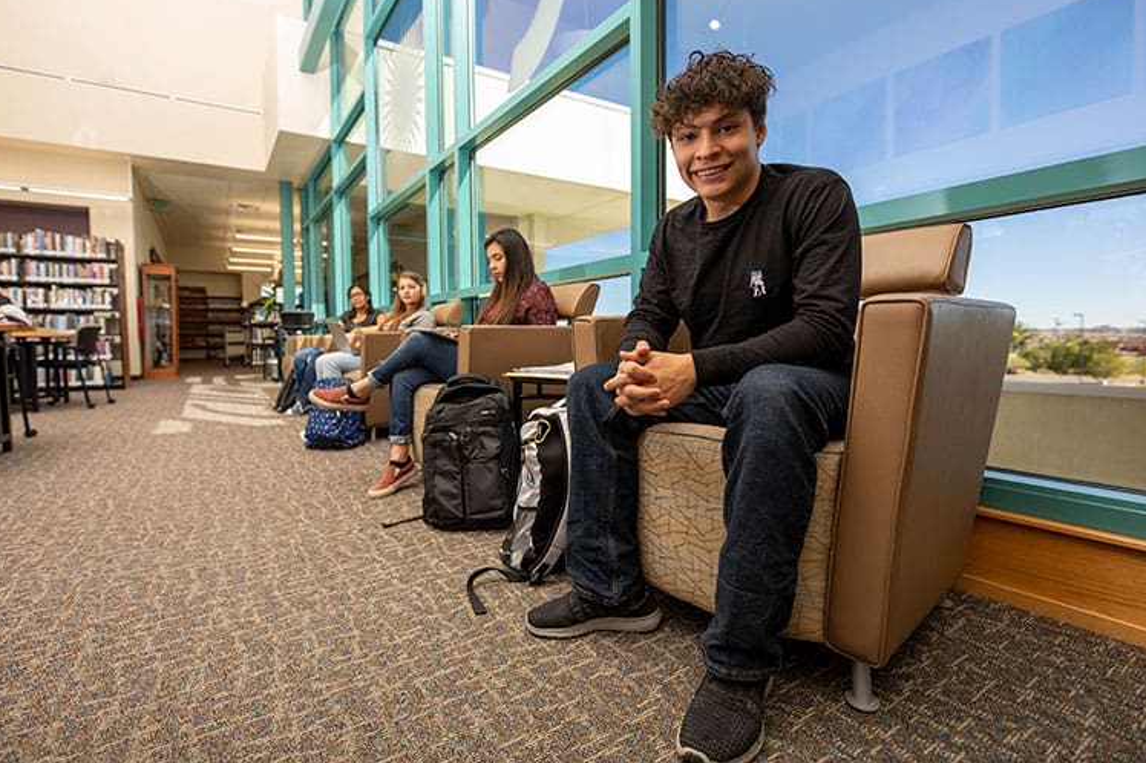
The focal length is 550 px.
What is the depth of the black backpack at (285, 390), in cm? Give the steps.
Opposite edges: (291, 372), (277, 412)
Real size ≈ 37.8 cm
Size in the image = √((291 − 277)² + (412 − 372)²) = 42 px
Depth = focal length × real size ÷ size in the image = 550 × 37.8 ÷ 42 = 495.0 cm
